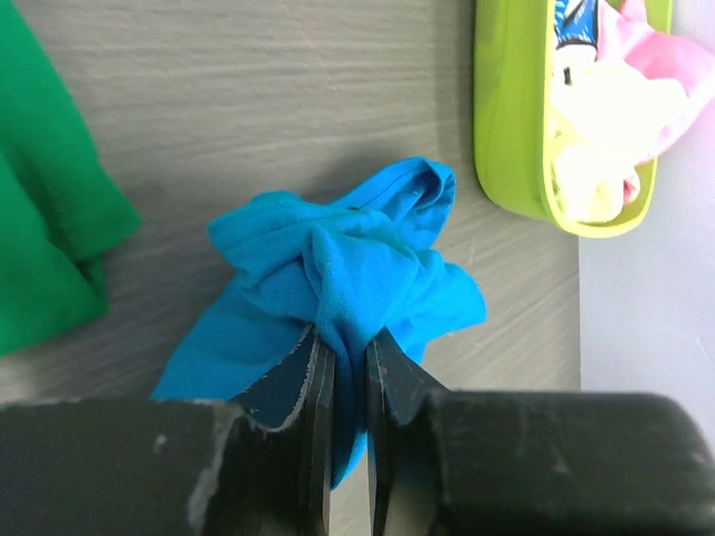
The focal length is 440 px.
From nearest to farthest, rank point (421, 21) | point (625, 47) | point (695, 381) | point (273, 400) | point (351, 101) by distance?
point (273, 400)
point (351, 101)
point (421, 21)
point (625, 47)
point (695, 381)

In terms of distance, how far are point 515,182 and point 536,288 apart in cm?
19.1

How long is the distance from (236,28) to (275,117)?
0.050 metres

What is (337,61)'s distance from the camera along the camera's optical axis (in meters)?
0.285

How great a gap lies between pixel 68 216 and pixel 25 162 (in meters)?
0.025

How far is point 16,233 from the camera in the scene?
0.167 meters

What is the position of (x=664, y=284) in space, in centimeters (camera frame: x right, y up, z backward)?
(39.0, -1.8, -55.4)

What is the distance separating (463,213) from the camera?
392mm

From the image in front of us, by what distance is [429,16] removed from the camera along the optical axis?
0.338 meters

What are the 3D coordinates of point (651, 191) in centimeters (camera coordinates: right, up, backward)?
(33.8, 9.1, -50.0)

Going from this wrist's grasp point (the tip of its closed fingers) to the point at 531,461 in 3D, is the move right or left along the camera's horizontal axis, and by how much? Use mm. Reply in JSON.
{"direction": "right", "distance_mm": 16}

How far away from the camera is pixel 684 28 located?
0.480 m

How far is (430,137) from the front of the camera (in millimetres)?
353

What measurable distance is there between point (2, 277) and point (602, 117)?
16.31 inches

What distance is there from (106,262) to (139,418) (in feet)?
0.665

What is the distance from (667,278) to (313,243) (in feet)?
1.879

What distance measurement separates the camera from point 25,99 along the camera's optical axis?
0.553ft

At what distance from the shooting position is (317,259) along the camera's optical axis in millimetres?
141

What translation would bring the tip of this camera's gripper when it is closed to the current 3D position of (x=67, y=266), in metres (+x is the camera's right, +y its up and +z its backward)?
(-0.117, 0.020, -0.031)

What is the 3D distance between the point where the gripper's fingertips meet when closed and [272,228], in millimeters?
46

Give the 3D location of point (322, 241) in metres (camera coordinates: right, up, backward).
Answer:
(-0.012, 0.009, -0.143)

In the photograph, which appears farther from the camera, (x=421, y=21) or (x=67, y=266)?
(x=421, y=21)

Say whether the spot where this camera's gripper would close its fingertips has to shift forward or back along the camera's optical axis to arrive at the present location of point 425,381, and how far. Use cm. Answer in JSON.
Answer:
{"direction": "back", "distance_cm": 6.1}

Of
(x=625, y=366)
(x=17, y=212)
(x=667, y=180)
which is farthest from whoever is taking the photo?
(x=625, y=366)

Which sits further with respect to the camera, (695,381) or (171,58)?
(695,381)

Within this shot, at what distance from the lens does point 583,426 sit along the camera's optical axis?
0.033 meters
